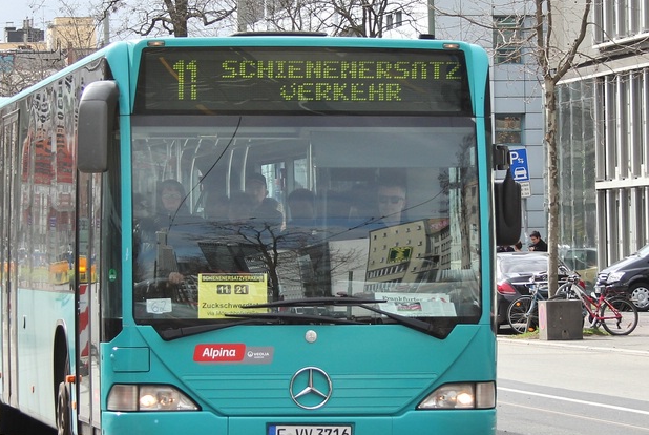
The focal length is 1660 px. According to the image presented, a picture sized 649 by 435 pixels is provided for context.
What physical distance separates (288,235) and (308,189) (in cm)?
30

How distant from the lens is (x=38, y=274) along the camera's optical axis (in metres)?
12.0

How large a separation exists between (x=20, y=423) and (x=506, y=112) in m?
44.0

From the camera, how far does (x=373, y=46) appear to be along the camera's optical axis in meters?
9.96

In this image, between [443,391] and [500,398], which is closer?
[443,391]

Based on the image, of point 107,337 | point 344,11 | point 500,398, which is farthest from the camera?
point 344,11

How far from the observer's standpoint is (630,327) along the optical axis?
29591mm

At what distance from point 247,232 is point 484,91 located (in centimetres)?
171

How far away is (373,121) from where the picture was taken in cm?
989

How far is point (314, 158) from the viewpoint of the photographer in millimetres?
9758

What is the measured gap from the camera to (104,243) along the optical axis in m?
9.62

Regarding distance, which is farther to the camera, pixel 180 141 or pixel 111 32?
pixel 111 32

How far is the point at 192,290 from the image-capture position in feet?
31.3

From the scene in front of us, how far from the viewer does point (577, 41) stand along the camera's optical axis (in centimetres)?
2811

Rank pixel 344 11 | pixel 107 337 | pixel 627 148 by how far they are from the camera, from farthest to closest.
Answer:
pixel 627 148, pixel 344 11, pixel 107 337

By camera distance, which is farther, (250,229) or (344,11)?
(344,11)

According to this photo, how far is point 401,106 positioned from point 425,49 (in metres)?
0.40

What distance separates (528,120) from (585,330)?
28.0 m

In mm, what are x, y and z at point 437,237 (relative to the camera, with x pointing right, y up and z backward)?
(662, -120, -9780)

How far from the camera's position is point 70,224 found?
10694 mm

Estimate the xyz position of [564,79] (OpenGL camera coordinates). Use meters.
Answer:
(7.50, 4.32, -52.20)

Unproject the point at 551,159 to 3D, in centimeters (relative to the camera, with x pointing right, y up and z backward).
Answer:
(394, 101, -2894)

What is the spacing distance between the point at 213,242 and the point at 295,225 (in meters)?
0.48
